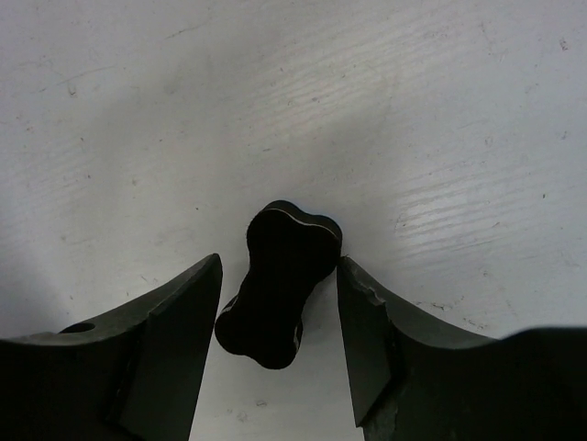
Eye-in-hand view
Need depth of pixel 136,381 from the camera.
71 mm

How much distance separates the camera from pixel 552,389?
33 mm

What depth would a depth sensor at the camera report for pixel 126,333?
72 mm

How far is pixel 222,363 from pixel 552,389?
178 mm

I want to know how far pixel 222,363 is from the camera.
189 mm

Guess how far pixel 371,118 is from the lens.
146 mm

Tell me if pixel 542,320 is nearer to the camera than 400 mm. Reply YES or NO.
YES

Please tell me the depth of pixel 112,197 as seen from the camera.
174 mm

